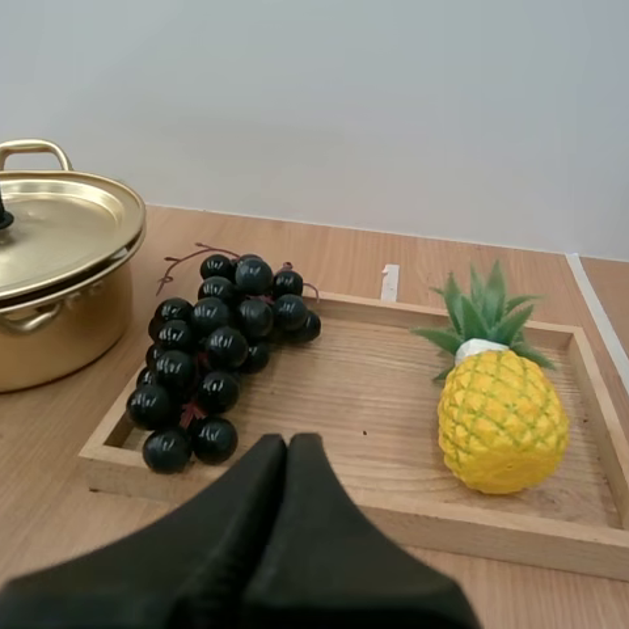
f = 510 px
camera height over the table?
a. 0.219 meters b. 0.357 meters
a.
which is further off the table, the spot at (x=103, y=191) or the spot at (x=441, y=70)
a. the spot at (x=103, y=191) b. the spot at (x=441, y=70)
b.
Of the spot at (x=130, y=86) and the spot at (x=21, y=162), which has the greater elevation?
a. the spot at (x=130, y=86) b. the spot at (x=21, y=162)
a.
